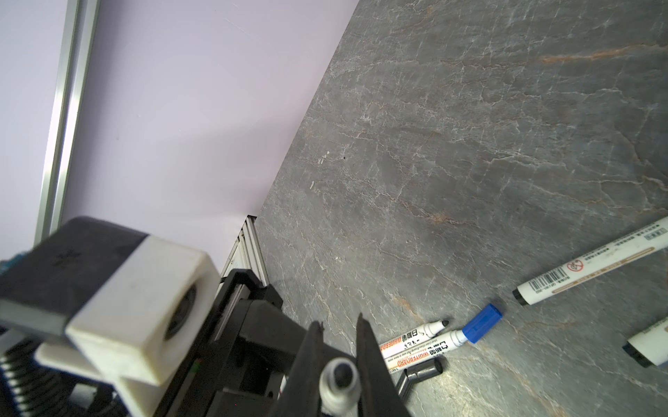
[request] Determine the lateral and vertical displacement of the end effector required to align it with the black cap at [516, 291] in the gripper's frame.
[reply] 145 millimetres to the right / 59 millimetres down
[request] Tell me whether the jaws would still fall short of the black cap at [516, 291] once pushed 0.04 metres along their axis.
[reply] Yes
